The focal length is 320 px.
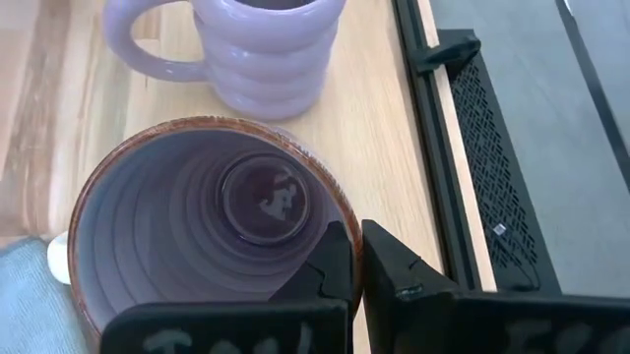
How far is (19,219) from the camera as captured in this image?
0.802 feet

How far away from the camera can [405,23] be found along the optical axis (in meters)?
0.32

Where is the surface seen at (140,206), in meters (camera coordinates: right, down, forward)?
(-0.065, 0.010, 0.118)

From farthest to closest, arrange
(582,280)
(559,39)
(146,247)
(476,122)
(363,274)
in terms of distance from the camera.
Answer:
1. (559,39)
2. (582,280)
3. (476,122)
4. (146,247)
5. (363,274)

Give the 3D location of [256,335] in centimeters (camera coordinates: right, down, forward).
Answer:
(-0.7, 1.8, 3.6)

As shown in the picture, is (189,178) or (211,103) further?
(211,103)

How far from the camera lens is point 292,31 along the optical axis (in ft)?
0.54

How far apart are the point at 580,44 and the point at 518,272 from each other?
1756 millimetres

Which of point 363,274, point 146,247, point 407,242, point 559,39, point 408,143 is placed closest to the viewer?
point 363,274

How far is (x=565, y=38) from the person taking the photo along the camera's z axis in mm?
1670

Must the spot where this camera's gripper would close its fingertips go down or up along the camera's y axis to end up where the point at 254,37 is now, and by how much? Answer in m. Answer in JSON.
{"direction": "up", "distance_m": 0.092}

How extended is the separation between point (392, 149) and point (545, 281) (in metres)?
0.50

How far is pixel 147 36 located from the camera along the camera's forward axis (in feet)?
1.03

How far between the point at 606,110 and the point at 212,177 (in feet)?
6.78

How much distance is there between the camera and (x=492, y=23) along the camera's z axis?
162.7 cm

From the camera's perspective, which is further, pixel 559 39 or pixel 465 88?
pixel 559 39

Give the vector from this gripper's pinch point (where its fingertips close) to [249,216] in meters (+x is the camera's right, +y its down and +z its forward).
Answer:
(-0.042, -0.001, 0.042)

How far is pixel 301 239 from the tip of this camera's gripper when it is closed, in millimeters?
45

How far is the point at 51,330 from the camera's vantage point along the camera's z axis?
213 millimetres

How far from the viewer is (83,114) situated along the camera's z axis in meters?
0.28

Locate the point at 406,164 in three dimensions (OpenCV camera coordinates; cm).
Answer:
(7.3, -1.2, 26.2)

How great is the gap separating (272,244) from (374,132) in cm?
15.3

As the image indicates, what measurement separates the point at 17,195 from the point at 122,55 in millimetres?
162

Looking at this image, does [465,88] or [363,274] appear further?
[465,88]

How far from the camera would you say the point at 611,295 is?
1236 millimetres

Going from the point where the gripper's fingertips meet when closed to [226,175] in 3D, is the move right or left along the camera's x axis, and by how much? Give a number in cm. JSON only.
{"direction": "left", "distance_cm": 5.1}

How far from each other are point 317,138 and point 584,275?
150.2 cm
